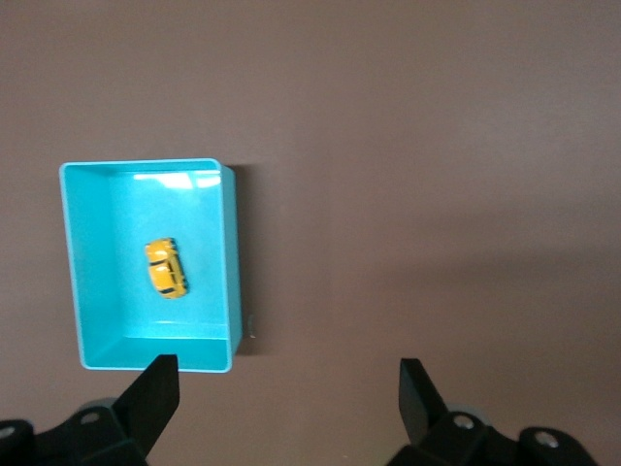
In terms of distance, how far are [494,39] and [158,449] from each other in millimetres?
918

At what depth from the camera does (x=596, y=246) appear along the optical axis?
1.978 ft

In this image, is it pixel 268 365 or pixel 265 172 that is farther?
pixel 268 365

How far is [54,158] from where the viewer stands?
64.2 centimetres

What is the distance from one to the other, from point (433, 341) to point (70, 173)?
25.16 inches

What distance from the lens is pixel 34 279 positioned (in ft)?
2.214

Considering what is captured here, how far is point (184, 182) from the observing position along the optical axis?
0.636 meters

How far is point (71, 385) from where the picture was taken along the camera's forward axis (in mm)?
699

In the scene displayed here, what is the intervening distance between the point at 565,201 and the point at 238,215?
532 millimetres

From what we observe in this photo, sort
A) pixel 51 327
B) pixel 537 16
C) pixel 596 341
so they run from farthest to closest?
pixel 51 327 > pixel 596 341 > pixel 537 16

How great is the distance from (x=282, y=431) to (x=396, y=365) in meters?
0.242

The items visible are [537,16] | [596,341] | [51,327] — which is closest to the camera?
[537,16]

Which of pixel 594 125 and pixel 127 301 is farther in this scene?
pixel 127 301

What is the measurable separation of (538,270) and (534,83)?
295mm

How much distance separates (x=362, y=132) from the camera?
0.603 meters

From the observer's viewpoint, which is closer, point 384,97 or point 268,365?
point 384,97

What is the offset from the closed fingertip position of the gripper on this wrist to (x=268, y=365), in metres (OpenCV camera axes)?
(-0.070, 0.166, 0.504)

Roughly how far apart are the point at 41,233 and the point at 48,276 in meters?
0.078

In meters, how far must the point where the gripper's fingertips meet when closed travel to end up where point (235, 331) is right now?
0.467

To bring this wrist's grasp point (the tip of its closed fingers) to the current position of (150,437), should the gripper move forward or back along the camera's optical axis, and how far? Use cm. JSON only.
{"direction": "back", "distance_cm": 3.6}

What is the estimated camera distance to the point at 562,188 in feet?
1.951

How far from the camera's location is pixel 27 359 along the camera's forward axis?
69.7 cm

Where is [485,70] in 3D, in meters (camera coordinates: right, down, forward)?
(0.267, -0.258, 0.578)

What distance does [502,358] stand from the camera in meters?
0.638

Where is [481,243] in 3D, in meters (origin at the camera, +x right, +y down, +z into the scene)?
(0.276, 0.010, 0.614)

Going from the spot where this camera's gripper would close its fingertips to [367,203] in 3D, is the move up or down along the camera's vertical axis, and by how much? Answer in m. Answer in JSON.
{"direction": "up", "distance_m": 0.118}

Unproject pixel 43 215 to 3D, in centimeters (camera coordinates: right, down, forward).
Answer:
(-47.7, -3.9, 65.8)
